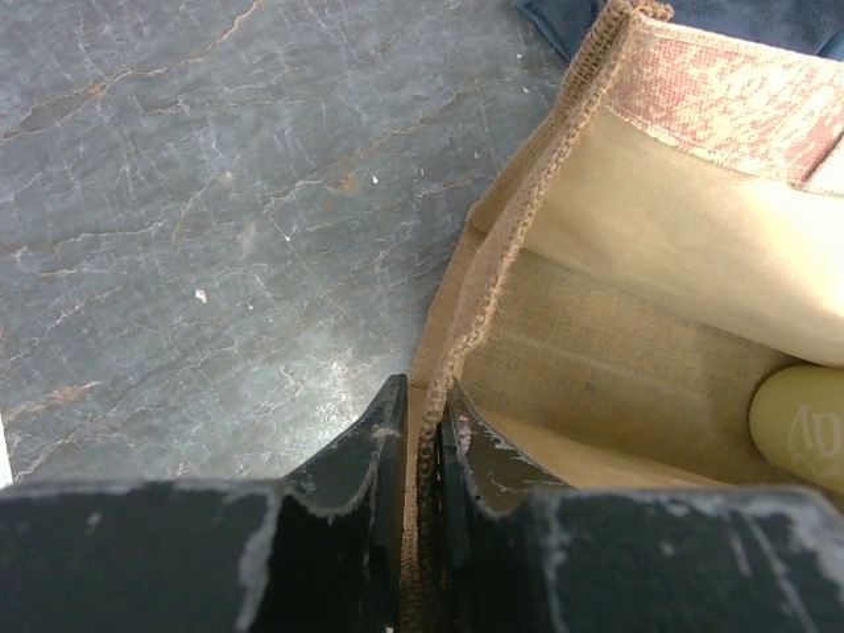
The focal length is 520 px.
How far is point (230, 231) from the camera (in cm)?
35.4
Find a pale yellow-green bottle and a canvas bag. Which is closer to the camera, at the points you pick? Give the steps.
Pale yellow-green bottle: pixel (798, 405), depth ≈ 30.9 cm
Canvas bag: pixel (649, 263), depth ≈ 24.5 cm
Comparison: 24.5 < 30.9
Closer: canvas bag
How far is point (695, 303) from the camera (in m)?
0.290
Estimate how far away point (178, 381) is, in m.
0.354
